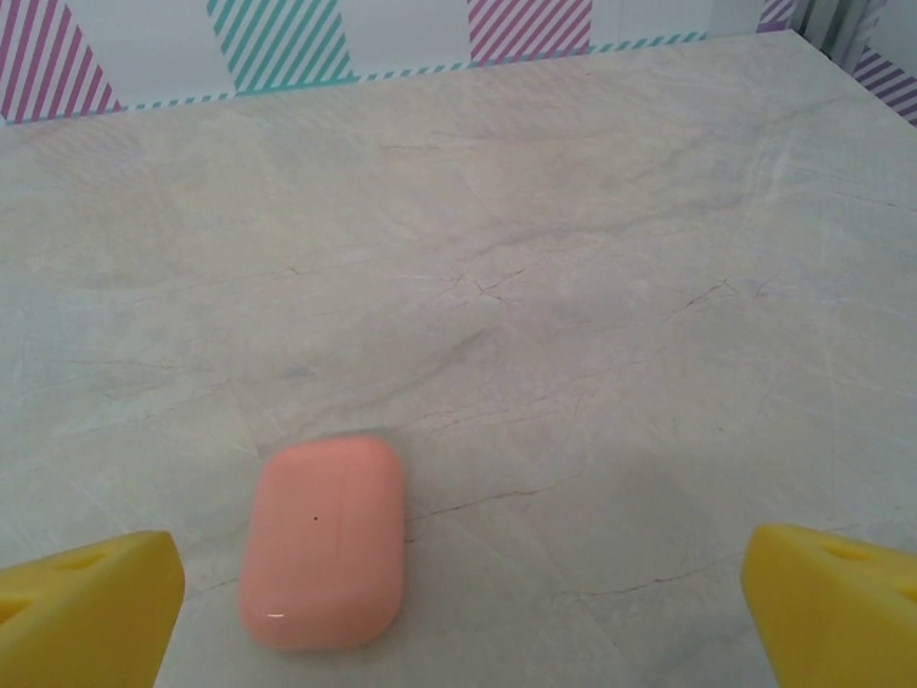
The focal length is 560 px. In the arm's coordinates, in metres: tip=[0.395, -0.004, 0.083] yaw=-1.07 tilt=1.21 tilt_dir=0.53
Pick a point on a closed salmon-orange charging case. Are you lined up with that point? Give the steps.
Closed salmon-orange charging case: at (323, 542)
Where the gripper would land if lowered vertically: (480, 669)
Error right in the image ≈ -0.041 m
Error up in the image ≈ 0.027 m
Image right, in the arm's axes = (cos(yaw), sin(yaw)) = (cos(-1.07), sin(-1.07)) = (0.480, -0.877)
Image up, in the arm's axes = (-sin(yaw), cos(yaw)) = (0.877, 0.480)
Move = error right × image right + error up × image up = -0.041 × (0.480, -0.877) + 0.027 × (0.877, 0.480) = (0.004, 0.049) m
New position = tip + move = (0.395, -0.004) + (0.004, 0.049) = (0.399, 0.045) m
Distance to move = √(0.004² + 0.049²) = 0.049 m
Lined up (within 0.02 m)? 0.049 ≥ 0.02, so no
